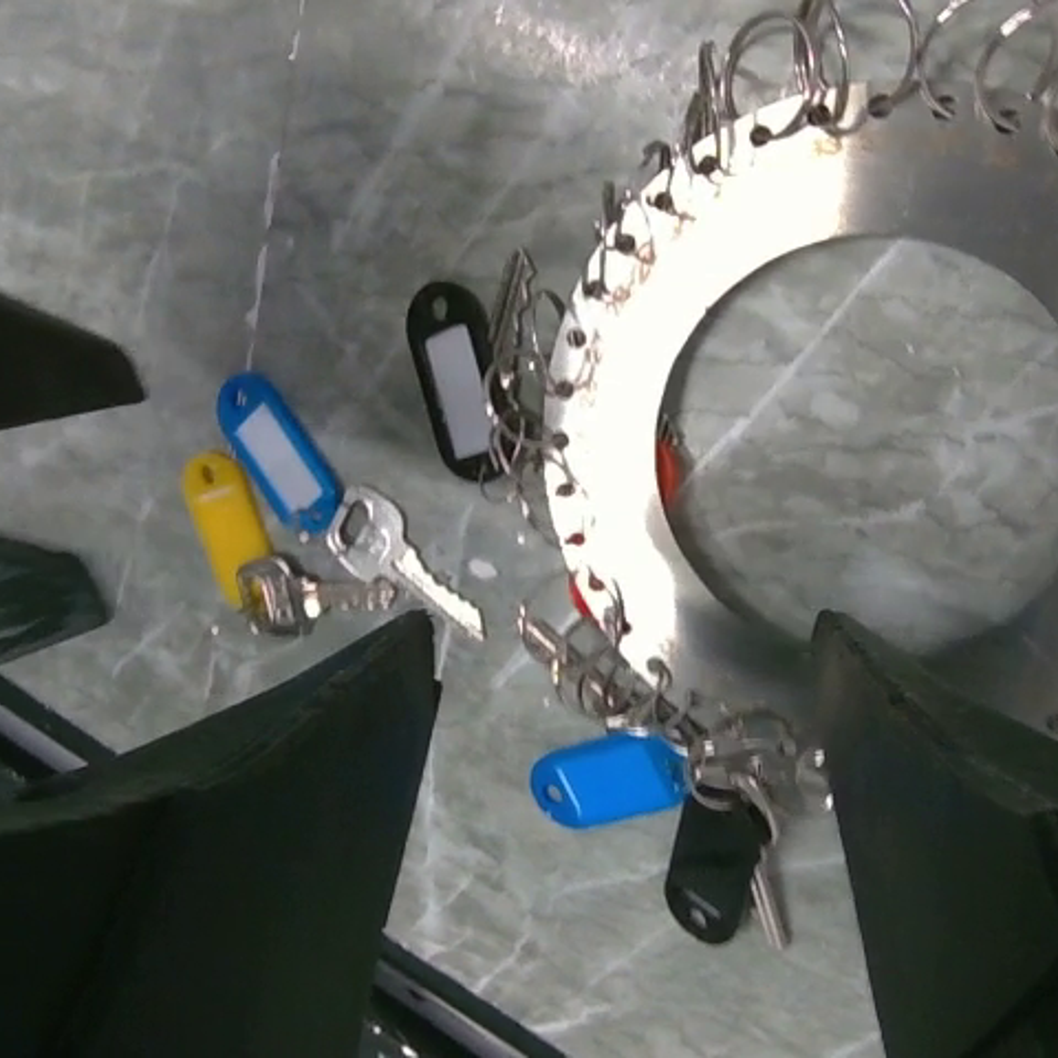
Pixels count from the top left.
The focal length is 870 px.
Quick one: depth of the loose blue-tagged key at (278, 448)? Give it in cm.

about 23.3 cm

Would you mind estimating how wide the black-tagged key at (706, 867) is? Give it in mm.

about 22 mm

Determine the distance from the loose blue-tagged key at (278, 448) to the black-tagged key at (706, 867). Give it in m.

about 0.156 m

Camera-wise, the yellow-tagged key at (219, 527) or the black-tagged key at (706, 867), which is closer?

the black-tagged key

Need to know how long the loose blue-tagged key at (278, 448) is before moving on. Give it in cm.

about 4.9 cm

